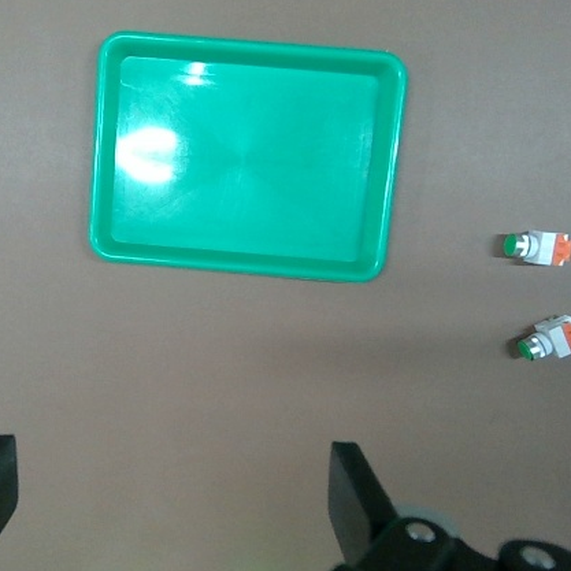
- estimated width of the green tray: 13.2 inches
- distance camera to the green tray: 24.0 inches
